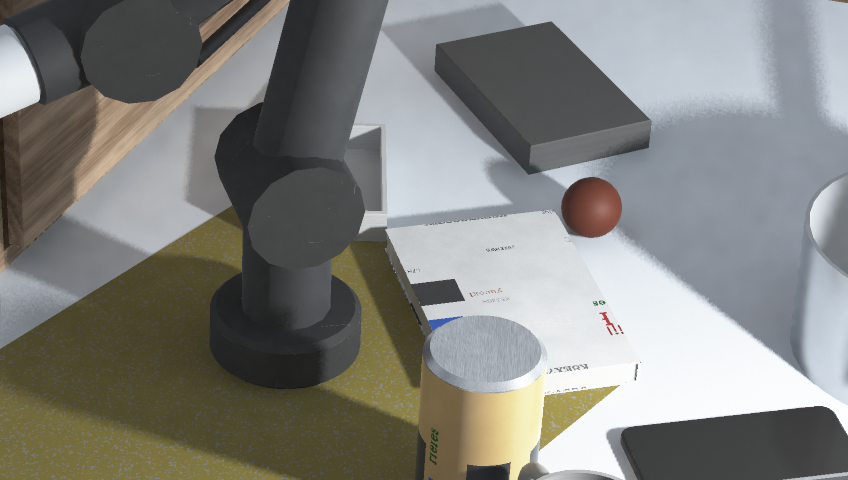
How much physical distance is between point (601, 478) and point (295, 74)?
1.005 feet

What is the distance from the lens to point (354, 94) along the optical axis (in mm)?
1559

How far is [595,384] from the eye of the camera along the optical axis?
1.664m

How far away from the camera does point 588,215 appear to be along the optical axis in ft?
5.839

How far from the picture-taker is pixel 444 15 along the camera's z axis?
205.9 cm

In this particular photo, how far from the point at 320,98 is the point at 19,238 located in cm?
29.0

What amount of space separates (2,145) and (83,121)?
3.23 inches

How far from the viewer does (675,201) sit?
6.073ft

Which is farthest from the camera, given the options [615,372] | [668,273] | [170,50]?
[668,273]

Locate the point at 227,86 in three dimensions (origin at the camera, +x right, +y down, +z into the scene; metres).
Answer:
(-0.150, -0.117, 1.952)

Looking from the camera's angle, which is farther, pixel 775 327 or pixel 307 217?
pixel 775 327

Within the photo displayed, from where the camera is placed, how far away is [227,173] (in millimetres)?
1607

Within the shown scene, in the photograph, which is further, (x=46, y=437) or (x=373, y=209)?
(x=373, y=209)

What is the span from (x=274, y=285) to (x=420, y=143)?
30.9cm

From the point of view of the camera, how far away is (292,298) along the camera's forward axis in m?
1.626

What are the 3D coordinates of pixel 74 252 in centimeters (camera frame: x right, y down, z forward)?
(-24.0, 0.9, 176.1)

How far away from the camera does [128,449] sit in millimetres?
1588
